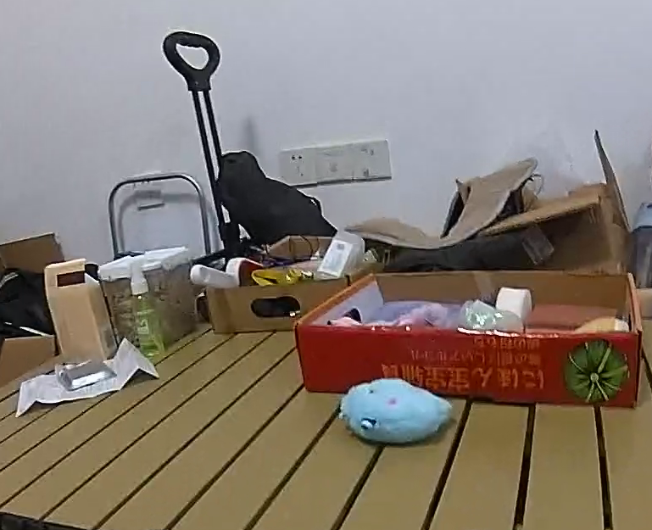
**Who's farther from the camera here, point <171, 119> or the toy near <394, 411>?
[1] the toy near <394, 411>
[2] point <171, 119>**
2

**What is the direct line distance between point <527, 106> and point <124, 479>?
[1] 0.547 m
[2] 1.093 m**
2

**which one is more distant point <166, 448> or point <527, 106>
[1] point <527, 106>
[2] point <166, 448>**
1

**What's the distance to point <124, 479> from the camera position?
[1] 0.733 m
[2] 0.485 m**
2

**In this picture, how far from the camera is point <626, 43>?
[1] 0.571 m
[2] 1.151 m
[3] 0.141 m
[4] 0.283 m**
2

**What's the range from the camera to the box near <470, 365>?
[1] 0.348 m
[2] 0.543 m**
2

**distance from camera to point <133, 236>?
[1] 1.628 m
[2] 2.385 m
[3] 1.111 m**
1

